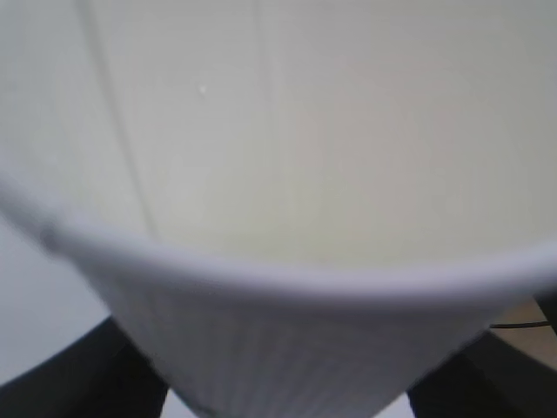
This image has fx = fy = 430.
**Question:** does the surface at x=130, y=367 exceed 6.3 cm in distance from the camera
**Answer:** yes

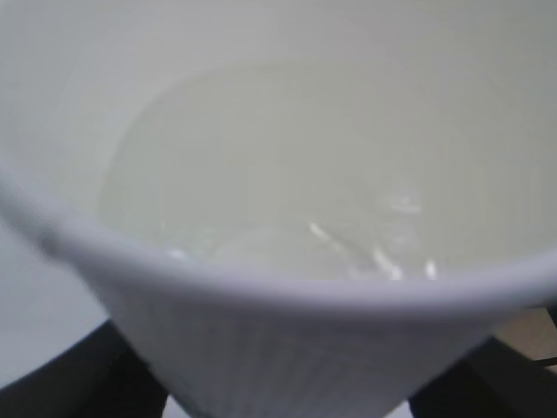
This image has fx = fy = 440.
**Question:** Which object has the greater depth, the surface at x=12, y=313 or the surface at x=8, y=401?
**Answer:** The surface at x=12, y=313, I'd say.

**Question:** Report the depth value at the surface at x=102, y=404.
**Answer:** Maybe 7.1 cm.

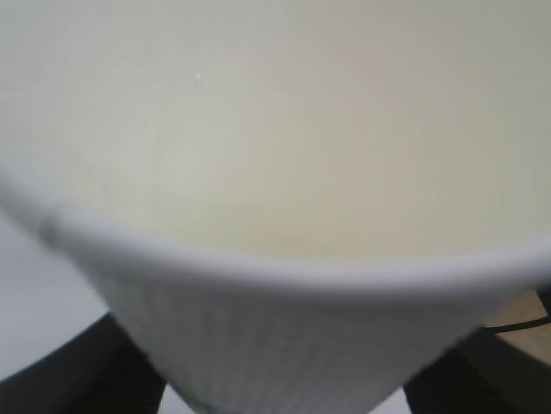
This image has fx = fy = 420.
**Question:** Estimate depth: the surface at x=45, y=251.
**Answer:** About 32.6 cm.

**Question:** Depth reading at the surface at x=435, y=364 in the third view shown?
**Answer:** About 8.6 cm from the camera.

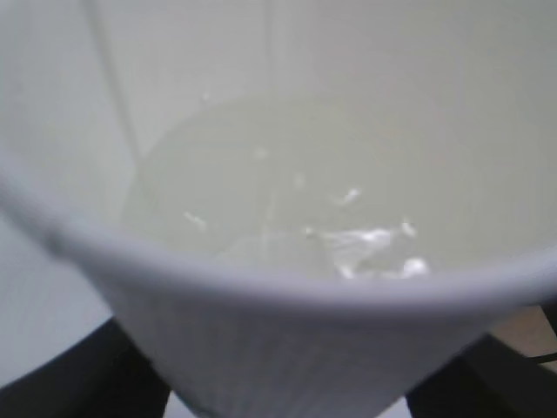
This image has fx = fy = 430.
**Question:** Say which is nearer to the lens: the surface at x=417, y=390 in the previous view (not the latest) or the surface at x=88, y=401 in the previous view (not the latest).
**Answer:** That's the surface at x=88, y=401 in the previous view (not the latest).

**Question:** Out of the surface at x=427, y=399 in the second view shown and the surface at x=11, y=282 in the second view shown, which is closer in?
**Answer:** The surface at x=427, y=399 in the second view shown is closest.

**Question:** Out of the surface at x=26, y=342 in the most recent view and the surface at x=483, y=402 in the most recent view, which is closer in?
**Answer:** The surface at x=483, y=402 in the most recent view is closest.

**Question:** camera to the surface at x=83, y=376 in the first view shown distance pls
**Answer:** 7.3 cm.

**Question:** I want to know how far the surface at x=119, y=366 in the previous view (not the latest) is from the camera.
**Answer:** I'd say 7.9 cm.

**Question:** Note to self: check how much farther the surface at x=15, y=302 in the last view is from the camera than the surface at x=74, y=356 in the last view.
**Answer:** 22.3 cm behind.

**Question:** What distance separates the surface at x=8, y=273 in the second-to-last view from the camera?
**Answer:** Around 31.0 cm.

